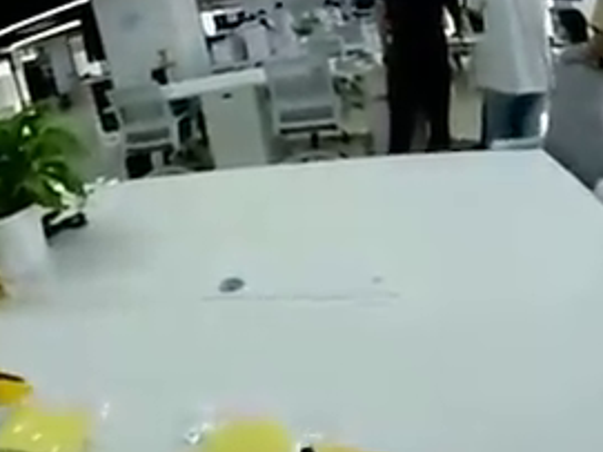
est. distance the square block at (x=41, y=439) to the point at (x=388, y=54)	2.90 m.
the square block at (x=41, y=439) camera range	0.36 m.
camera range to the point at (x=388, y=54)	2.83 m.
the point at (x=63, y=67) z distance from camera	4.81 m.
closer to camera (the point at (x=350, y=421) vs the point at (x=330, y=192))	The point at (x=350, y=421).
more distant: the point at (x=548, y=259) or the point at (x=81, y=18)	The point at (x=81, y=18).
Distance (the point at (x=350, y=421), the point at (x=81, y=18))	5.73 m.
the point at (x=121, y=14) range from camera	4.83 m.
